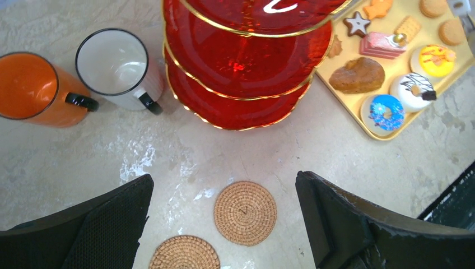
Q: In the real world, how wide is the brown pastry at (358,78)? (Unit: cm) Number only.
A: 5.9
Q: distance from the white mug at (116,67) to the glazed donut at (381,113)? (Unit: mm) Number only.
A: 426
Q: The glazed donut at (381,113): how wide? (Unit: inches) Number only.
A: 2.6
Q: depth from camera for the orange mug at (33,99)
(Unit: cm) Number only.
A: 35.9
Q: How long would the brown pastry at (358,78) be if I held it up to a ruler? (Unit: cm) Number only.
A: 8.9
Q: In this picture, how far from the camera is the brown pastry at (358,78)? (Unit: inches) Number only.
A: 15.7
